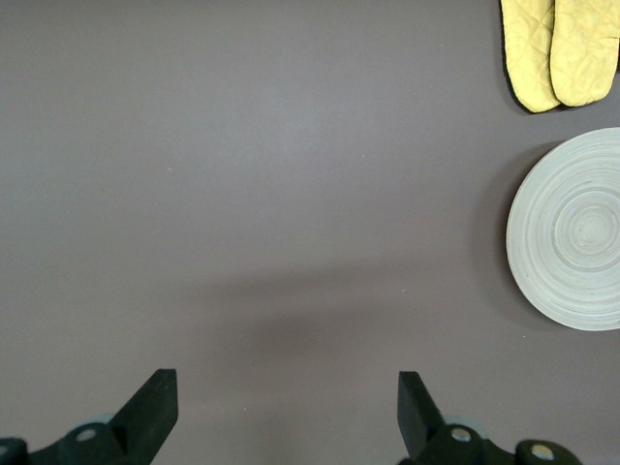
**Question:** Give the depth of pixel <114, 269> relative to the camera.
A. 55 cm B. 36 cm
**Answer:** A

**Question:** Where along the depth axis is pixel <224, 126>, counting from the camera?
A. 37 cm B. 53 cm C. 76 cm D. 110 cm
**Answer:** B

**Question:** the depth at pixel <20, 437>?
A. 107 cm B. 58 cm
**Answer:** B

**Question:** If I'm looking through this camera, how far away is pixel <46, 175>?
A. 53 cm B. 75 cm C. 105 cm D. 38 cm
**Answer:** A

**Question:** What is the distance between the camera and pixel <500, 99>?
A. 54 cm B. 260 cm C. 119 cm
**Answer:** A

